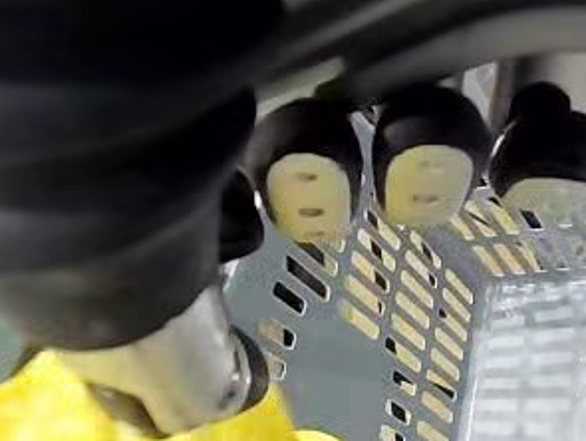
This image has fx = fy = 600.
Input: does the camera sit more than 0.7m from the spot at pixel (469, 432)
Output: No.
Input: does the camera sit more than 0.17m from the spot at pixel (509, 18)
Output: No.
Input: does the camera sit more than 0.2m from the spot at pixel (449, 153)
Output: No.
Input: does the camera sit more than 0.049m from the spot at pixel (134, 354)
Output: Yes.
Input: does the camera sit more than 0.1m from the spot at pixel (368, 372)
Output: Yes.
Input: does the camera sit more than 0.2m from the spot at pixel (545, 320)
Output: Yes.
